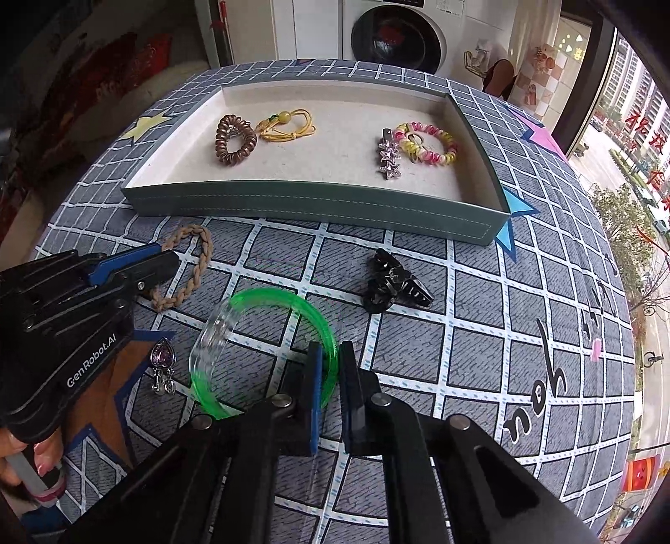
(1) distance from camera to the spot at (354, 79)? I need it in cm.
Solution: 22.9
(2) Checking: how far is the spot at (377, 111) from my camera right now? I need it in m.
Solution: 0.239
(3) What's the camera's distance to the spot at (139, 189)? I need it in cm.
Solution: 14.6
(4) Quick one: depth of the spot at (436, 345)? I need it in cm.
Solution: 13.0
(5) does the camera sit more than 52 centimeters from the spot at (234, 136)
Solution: no
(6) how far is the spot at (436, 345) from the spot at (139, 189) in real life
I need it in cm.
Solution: 22.9
